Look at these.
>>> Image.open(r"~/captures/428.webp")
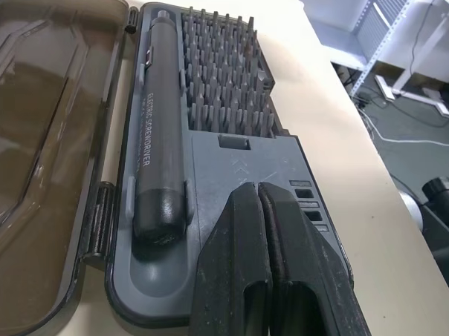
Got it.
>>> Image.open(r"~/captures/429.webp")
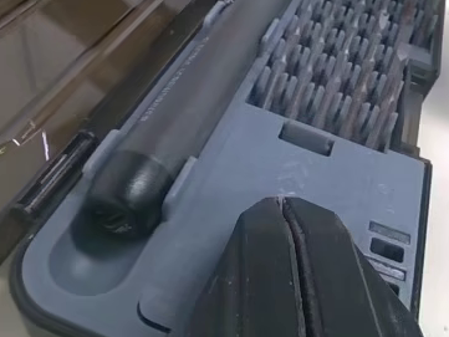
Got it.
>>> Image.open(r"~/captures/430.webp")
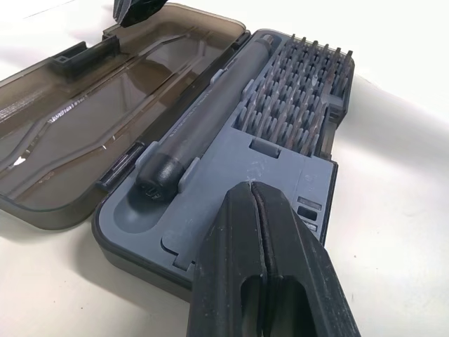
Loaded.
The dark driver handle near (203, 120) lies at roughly 4.8 inches from the camera.
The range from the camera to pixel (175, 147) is 4.2 inches.
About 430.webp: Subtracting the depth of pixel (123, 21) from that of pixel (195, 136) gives -3.1 inches.
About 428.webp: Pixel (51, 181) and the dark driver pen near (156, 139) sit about 1.7 inches from each other.
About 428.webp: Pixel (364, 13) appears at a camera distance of 51.1 inches.
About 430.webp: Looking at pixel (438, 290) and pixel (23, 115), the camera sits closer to pixel (438, 290).
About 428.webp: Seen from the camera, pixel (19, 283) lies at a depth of 3.5 inches.
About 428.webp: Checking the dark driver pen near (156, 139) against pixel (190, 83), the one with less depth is the dark driver pen near (156, 139).
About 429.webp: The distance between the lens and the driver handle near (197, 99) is 5.0 inches.
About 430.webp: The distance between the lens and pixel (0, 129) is 5.3 inches.
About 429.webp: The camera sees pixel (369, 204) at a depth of 4.5 inches.
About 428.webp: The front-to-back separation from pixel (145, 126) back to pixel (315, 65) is 5.3 inches.
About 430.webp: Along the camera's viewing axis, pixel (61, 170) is 4.9 inches out.
